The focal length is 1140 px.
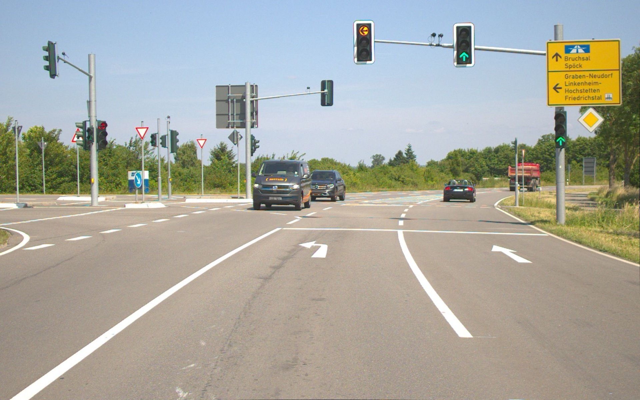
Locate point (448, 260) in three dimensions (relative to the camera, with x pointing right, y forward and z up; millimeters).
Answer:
(2297, 20109, -1125)

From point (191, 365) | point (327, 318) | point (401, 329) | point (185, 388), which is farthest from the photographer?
point (327, 318)

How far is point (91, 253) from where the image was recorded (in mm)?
21108

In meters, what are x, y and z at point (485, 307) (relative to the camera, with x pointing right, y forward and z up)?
(1.94, 13.20, -1.27)

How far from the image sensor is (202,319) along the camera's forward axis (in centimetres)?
1189

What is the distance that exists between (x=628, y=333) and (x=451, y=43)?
25.1 meters

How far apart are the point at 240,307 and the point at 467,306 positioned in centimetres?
264

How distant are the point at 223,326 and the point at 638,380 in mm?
4302

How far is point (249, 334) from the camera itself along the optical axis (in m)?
10.8

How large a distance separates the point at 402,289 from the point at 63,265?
6.10m

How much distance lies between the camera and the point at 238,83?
59760mm

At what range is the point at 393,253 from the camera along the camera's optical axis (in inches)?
855

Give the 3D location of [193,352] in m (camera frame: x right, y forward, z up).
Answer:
(-1.06, 9.73, -1.33)

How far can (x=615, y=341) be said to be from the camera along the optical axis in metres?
10.7

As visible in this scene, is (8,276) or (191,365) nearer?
(191,365)

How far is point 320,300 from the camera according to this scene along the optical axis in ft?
45.0

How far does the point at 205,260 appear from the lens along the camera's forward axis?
19487 millimetres

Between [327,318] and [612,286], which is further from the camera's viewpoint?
[612,286]

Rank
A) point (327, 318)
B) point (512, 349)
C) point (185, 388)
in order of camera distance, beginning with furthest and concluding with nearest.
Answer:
1. point (327, 318)
2. point (512, 349)
3. point (185, 388)

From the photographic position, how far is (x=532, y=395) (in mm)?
7951

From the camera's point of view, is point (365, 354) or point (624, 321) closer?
point (365, 354)

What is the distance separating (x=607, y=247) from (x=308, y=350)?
16.4m

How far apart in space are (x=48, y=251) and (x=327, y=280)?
7.53 meters
